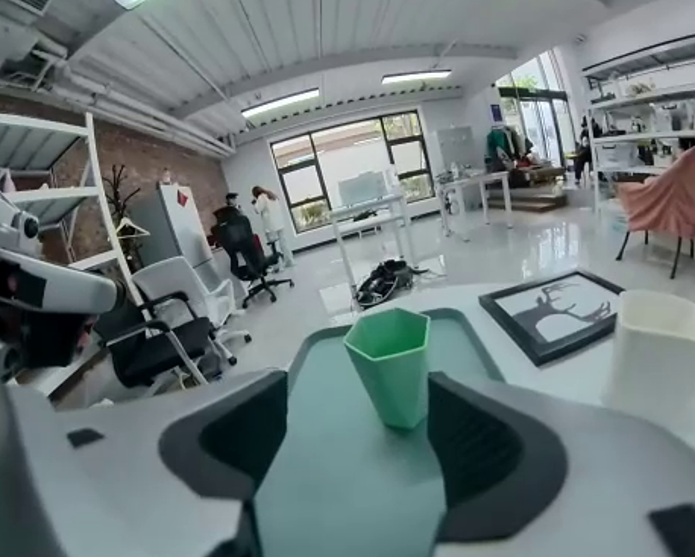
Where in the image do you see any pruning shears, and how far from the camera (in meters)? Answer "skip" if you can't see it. skip
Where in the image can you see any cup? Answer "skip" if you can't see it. column 392, row 365
